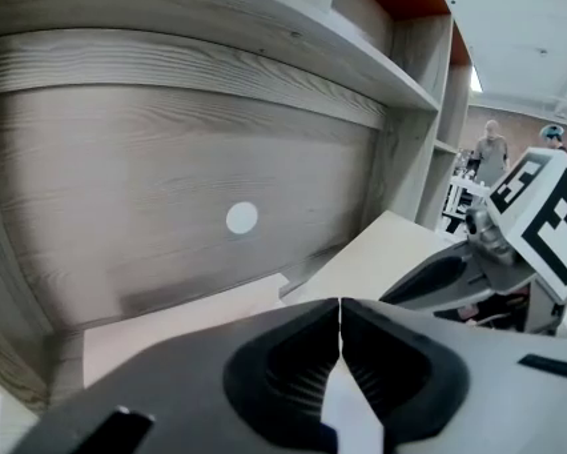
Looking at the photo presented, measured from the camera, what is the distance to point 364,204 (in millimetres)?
462

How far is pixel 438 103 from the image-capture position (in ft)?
0.822

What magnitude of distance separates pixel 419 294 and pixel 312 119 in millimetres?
285

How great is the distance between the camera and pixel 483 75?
5.940ft

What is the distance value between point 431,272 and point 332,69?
0.269 m

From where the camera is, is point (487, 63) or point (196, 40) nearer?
point (196, 40)

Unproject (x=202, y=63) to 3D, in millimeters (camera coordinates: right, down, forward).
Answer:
(-98, -169, 179)

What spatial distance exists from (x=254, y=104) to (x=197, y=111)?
0.072 m

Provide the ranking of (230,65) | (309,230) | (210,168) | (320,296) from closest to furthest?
(230,65) → (210,168) → (320,296) → (309,230)

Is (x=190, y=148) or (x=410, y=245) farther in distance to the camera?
(x=410, y=245)

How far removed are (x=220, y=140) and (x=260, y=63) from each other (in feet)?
0.348

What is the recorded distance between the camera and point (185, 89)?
0.635 ft

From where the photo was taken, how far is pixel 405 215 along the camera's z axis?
37.2 cm

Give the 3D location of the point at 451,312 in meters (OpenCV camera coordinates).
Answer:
(0.110, 0.064, 0.103)

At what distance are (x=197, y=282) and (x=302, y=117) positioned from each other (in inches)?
11.63

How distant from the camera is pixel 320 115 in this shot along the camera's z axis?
292 mm

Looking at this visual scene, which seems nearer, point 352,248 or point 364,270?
point 364,270

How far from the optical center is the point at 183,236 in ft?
0.886

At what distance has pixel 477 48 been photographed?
4.338 ft

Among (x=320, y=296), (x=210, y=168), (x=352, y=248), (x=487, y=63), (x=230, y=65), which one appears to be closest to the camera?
(x=230, y=65)

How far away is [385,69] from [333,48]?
0.068 metres

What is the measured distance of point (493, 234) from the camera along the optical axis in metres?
0.095

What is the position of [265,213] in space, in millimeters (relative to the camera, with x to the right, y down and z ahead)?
(-29, -21, 326)
